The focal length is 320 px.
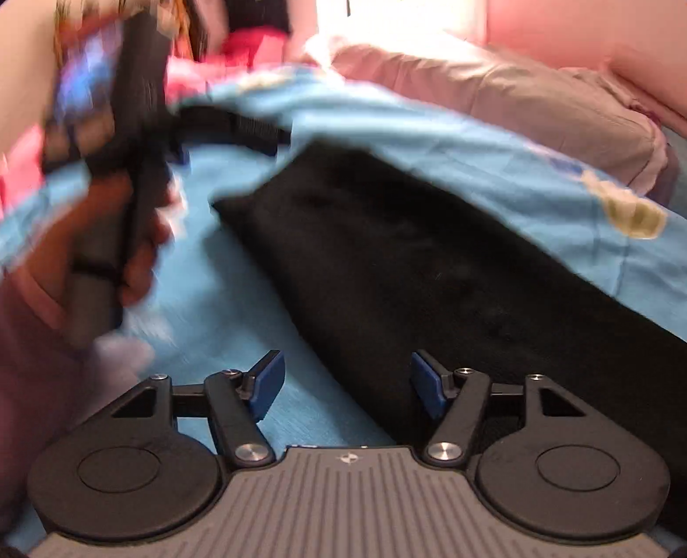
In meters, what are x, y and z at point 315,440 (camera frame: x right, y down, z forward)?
(-0.013, 0.075, 0.140)

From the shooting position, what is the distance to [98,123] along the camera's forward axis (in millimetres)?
127

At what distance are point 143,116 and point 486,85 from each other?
0.773 metres

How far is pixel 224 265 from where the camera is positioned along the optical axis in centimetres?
22.9

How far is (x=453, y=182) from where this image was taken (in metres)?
0.276

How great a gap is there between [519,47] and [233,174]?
1345 millimetres

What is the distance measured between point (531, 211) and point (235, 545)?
0.288 m

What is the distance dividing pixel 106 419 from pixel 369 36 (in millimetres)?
1136

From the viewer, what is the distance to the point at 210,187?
300 millimetres

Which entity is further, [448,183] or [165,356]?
[448,183]

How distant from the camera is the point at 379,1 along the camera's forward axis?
1.700 meters

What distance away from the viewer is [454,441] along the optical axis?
6.0 centimetres

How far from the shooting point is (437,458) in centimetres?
5.6

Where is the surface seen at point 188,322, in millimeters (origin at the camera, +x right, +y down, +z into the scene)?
(-99, 28, 195)

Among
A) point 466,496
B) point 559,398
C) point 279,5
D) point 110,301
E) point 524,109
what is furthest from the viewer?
point 279,5

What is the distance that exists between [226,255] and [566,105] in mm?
777

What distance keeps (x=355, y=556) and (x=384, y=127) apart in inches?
14.61

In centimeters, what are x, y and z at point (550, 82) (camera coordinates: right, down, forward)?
(54.5, -52.1, 62.6)

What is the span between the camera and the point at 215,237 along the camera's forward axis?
0.250 meters

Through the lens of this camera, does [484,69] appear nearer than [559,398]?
No

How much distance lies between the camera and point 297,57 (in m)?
0.903

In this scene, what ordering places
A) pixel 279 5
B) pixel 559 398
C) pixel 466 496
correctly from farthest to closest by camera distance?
pixel 279 5 → pixel 559 398 → pixel 466 496

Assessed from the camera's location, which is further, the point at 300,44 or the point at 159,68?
the point at 300,44
